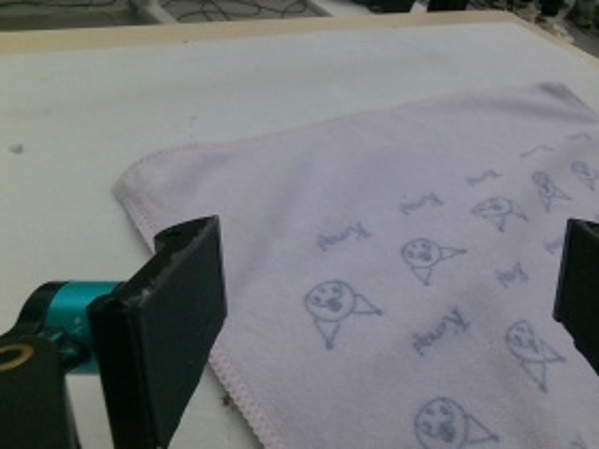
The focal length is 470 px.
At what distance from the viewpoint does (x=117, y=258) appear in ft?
0.610

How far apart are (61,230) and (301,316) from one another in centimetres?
10.0

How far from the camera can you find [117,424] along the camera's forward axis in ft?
0.230

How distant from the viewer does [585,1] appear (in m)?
2.894

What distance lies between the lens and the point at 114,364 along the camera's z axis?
6.8cm

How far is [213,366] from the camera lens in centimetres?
15.9

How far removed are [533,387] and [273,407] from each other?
0.324 feet

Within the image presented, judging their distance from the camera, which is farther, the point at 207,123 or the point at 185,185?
the point at 207,123

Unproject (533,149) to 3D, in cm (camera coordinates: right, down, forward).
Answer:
(16.1, -5.2, 30.6)

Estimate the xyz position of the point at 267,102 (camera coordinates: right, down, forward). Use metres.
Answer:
(-0.019, -0.075, 0.290)

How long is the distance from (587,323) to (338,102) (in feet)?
0.799

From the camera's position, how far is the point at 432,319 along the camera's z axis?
0.612ft

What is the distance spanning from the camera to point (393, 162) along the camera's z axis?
26.5 centimetres

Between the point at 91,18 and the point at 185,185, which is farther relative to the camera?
the point at 91,18

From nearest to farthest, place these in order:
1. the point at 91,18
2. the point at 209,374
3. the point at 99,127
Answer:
the point at 209,374 < the point at 99,127 < the point at 91,18

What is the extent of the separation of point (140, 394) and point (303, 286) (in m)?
0.123

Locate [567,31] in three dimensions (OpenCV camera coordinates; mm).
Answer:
(1741, -1258, 2850)

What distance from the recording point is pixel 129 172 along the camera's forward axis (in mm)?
223

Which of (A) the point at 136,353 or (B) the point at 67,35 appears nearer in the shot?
(A) the point at 136,353

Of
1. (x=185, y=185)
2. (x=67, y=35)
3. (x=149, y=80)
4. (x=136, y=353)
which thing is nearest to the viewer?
(x=136, y=353)

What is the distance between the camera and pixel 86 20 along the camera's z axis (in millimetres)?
1756

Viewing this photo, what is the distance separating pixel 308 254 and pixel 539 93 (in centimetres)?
29.5

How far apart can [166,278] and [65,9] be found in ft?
6.775
